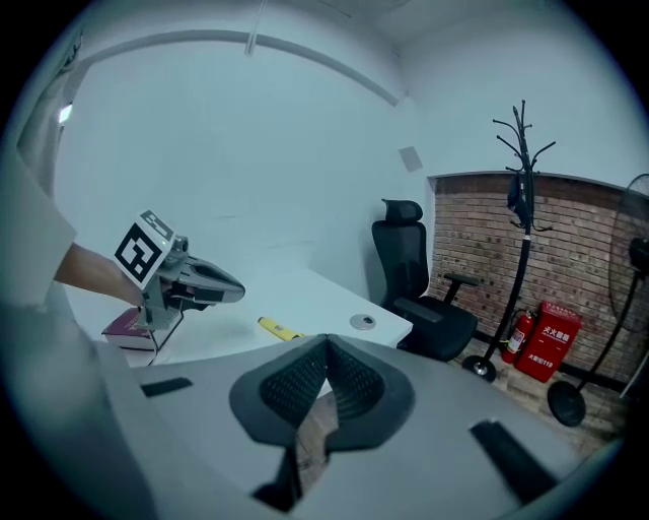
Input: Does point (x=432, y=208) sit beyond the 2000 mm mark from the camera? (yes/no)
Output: no
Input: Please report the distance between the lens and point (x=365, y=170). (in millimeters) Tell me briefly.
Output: The depth is 966 mm.
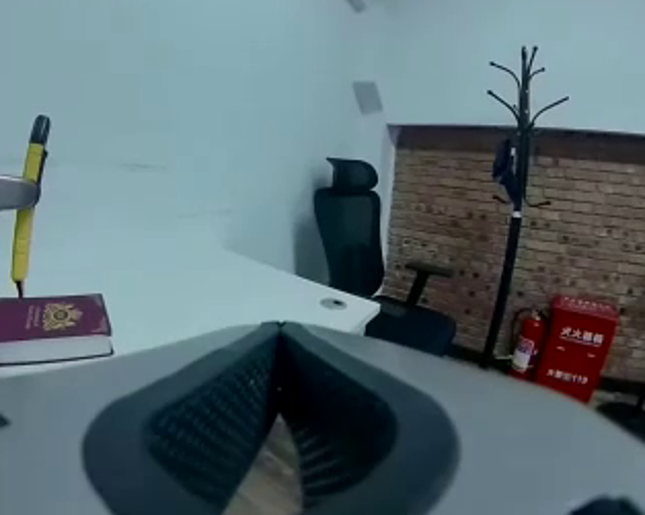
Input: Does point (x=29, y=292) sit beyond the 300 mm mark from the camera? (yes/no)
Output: yes
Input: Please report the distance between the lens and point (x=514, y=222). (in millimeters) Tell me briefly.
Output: The depth is 1387 mm.
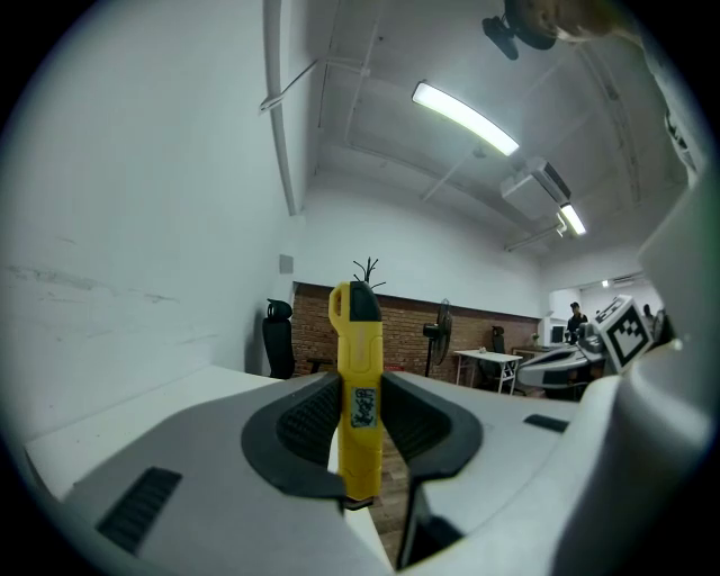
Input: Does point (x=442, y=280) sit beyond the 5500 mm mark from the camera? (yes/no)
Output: no
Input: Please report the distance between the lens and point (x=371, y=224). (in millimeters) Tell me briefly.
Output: The depth is 2259 mm.
